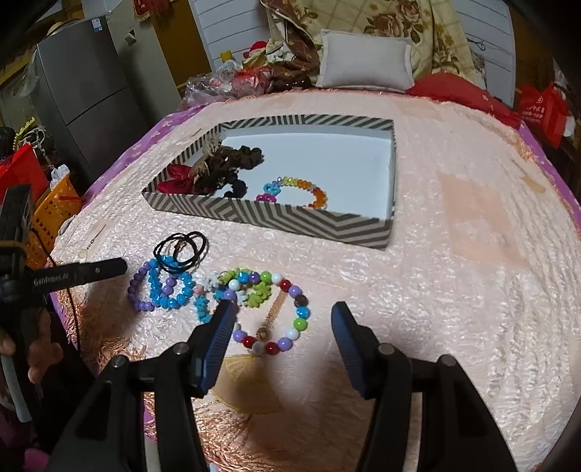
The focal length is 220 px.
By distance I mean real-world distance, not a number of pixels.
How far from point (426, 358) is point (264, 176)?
270 mm

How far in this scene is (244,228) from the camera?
9.08 inches

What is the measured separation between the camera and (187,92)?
0.75 meters

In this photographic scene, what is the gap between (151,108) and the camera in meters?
1.33

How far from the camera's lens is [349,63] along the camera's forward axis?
0.64m

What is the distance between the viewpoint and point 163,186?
10.26 inches

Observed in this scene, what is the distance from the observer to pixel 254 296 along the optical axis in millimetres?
173

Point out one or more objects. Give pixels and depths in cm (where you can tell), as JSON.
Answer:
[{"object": "yellow tassel", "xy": [247, 385], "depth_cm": 13.4}, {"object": "blue bead bracelet", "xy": [171, 289]}, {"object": "pink textured bedspread", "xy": [454, 291], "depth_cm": 13.9}, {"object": "large multicoloured bead bracelet", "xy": [291, 312]}, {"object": "zigzag-striped box", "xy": [291, 218], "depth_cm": 19.4}, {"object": "rainbow bead bracelet", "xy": [301, 192]}]

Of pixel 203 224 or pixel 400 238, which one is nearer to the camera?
pixel 400 238

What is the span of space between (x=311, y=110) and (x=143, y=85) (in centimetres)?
167.4

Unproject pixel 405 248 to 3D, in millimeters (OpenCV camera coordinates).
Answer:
(110, 0, 175)

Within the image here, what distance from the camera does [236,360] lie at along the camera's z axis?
148 mm

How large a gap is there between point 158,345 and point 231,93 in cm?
103.1

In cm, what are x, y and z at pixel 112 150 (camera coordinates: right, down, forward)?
(-106.7, -61.6, 100.5)

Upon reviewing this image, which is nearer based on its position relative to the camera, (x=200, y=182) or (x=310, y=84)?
(x=200, y=182)

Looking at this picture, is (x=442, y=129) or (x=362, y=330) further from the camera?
(x=442, y=129)

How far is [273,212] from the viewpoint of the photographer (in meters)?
0.20

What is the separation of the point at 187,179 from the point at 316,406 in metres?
0.31
